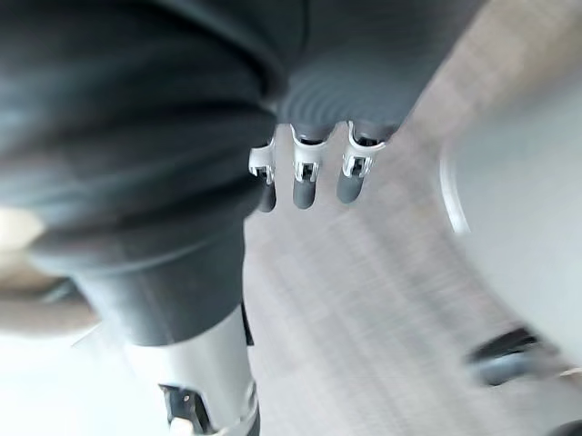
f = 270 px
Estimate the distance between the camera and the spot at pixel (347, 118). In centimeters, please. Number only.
10.1

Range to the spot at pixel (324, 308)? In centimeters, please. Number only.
65.3

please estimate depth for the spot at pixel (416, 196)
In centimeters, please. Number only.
55.5

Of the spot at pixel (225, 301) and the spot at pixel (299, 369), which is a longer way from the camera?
spot at pixel (299, 369)

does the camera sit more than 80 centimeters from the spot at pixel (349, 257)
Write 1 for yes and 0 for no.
0

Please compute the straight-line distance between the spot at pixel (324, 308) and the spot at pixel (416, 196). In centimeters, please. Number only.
32.2

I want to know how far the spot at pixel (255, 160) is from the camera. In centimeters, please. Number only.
14.2

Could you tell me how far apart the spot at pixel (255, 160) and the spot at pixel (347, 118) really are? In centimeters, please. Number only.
5.6

